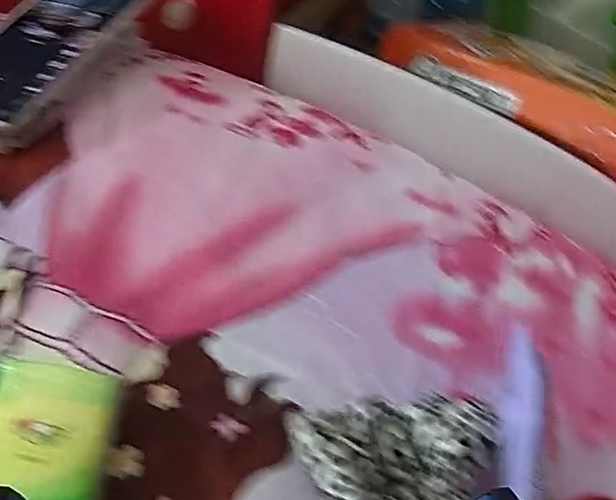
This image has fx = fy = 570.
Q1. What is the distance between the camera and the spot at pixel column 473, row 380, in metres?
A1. Somewhere near 0.26 m.

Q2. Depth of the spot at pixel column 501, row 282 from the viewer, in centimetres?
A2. 30 cm from the camera.

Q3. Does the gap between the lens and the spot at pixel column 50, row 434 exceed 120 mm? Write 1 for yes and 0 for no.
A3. 1

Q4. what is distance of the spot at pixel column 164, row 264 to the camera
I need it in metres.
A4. Somewhere near 0.26 m.

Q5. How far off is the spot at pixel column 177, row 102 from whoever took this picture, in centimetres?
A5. Roughly 34 cm from the viewpoint.

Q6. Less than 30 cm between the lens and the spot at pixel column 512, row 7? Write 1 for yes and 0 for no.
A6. 0

